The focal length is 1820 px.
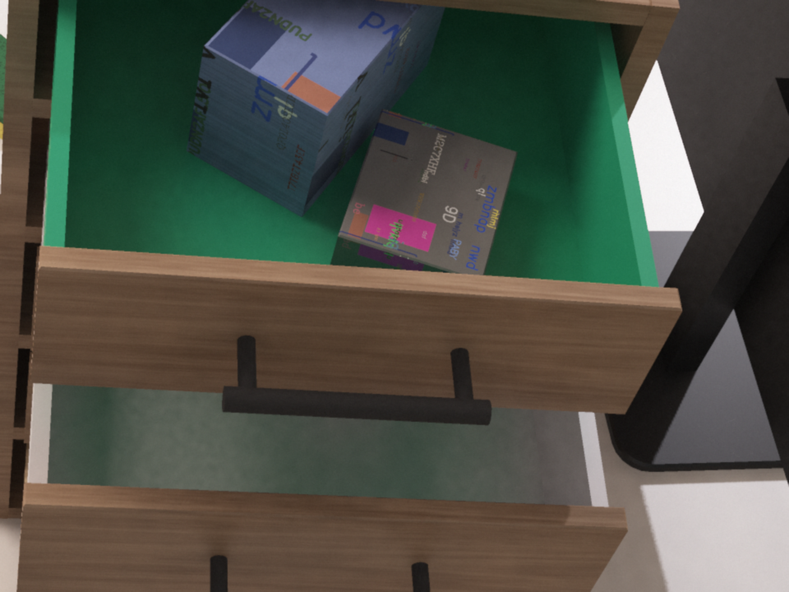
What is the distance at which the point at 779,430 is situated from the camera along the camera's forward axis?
1257 mm

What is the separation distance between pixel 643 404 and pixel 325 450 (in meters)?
0.50

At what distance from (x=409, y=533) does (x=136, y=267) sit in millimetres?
182

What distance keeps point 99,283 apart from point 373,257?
0.15 m

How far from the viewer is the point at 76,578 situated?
0.83 meters

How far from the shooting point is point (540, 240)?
0.89 meters

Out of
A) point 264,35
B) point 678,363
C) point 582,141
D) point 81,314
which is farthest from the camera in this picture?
point 678,363

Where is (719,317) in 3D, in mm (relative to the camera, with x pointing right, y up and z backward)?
(238, -16, -1332)

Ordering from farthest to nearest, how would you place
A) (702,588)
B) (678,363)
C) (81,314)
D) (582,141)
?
(678,363)
(702,588)
(582,141)
(81,314)

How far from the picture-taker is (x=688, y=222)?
58.76 inches

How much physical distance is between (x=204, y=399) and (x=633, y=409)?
0.52 meters

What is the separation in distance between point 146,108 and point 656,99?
0.77 m

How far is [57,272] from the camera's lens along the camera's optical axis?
2.373ft

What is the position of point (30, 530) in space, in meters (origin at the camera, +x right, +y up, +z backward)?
(-0.158, -0.102, -0.788)

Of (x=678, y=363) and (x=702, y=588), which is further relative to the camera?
(x=678, y=363)

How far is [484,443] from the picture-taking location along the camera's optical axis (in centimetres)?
93.6

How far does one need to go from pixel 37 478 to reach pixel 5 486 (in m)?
0.40

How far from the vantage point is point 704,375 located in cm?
138.9

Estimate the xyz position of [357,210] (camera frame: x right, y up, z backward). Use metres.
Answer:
(-0.017, 0.039, -0.842)

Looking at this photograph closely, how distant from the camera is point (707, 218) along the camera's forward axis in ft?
4.29

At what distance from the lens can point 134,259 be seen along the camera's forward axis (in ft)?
2.40

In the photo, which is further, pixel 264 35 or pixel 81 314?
pixel 264 35
